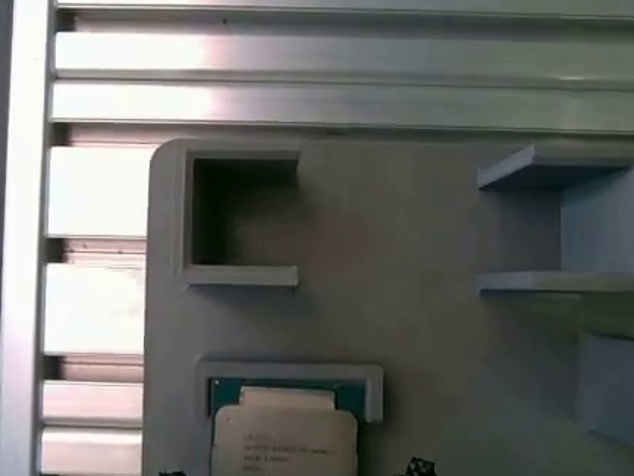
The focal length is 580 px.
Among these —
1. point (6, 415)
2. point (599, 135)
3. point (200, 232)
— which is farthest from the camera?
point (599, 135)

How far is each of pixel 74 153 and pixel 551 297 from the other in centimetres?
16.6

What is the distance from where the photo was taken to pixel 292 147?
0.643 feet

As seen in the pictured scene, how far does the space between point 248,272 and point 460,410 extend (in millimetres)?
89

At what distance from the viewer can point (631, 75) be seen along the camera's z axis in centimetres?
21.2

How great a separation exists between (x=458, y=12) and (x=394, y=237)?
0.267 ft

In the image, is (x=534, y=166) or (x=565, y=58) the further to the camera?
(x=565, y=58)

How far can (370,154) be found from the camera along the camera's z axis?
196 mm

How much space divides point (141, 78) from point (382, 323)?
0.12 meters

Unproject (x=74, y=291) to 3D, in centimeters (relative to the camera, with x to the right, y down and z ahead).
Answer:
(-8.2, 1.8, 19.0)

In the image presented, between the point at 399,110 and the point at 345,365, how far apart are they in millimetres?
88

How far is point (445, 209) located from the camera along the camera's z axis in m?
0.20

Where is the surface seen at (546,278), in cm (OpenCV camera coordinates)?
(5.9, 1.1, 15.7)

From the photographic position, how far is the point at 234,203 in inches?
7.50

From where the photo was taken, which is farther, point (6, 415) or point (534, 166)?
point (6, 415)

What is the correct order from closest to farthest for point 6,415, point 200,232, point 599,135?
1. point 200,232
2. point 6,415
3. point 599,135

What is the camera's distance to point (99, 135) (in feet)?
0.64

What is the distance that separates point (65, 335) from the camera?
18.8 cm

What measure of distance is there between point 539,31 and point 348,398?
141mm

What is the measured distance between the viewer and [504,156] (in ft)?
0.66

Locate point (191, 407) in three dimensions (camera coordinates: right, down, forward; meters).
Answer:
(-0.040, 0.055, 0.182)

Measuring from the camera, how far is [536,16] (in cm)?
21.0
